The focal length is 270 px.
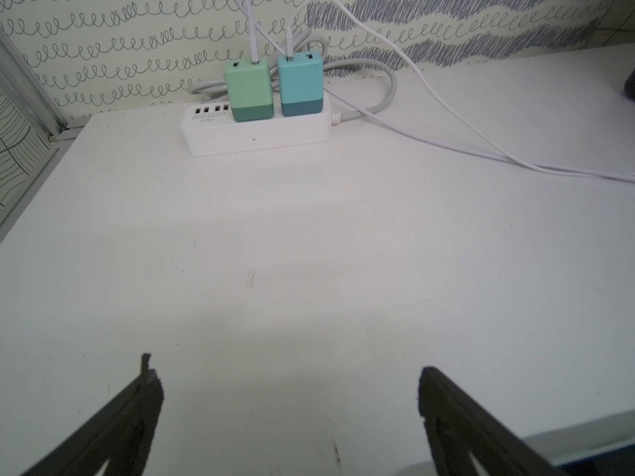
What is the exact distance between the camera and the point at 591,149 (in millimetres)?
285

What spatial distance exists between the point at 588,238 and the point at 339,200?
186 millimetres

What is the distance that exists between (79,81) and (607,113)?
68.2 cm

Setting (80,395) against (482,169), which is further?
(482,169)

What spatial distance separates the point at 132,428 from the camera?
74 mm

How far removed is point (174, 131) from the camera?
34.9 cm

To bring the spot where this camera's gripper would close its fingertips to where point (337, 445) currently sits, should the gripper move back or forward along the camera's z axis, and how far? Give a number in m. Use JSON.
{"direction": "forward", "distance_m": 0.047}

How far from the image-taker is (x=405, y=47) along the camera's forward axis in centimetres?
41.5

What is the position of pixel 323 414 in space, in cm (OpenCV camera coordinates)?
(0.2, 9.2, 15.0)

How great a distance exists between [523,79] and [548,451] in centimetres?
43.1

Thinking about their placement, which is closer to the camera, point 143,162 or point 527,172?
point 527,172

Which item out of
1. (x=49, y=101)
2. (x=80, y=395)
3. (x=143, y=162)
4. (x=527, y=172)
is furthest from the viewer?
(x=49, y=101)

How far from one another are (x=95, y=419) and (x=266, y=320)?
119 mm

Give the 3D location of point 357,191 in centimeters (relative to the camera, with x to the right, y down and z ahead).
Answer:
(3.6, -4.2, 26.0)

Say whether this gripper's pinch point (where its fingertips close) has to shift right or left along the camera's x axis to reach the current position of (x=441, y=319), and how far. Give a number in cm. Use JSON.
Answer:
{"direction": "right", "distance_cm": 8.8}

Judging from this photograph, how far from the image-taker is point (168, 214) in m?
0.247

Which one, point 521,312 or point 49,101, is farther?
point 49,101

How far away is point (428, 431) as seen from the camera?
9.6cm

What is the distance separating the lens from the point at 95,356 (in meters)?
0.167

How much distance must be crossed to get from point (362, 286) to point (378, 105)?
253mm

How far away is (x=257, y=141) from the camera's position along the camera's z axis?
0.301 metres

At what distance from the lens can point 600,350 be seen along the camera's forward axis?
0.556 ft

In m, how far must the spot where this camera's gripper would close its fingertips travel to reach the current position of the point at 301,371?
0.073

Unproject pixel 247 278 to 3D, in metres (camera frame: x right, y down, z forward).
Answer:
(-0.055, 0.029, 0.202)

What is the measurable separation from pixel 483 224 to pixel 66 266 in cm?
35.5

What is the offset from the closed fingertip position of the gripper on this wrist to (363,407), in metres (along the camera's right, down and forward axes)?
(0.034, 0.039, 0.057)

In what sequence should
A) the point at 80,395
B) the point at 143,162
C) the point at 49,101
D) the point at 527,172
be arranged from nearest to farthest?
1. the point at 80,395
2. the point at 527,172
3. the point at 143,162
4. the point at 49,101
